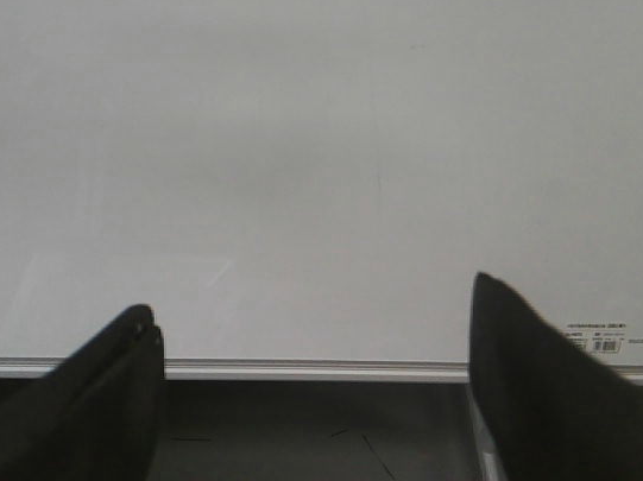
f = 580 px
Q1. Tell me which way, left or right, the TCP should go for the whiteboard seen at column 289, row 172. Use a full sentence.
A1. Measured against the claw, the whiteboard seen at column 289, row 172 lies left.

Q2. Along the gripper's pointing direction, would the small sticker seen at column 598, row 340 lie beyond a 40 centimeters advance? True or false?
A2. false

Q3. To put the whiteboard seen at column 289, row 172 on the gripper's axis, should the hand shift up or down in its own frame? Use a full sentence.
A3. For pointing at the whiteboard seen at column 289, row 172, the required vertical shift in the tool frame is down.

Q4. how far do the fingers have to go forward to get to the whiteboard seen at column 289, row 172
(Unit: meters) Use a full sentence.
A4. The forward distance from the fingertips along the approach axis to the whiteboard seen at column 289, row 172 is 0.289 meters.

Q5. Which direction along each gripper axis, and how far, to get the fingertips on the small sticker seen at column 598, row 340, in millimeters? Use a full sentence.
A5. The fingertips will meet the small sticker seen at column 598, row 340 after a gripper-frame move of 222 millimeters right, 208 millimeters down and 294 millimeters forward.

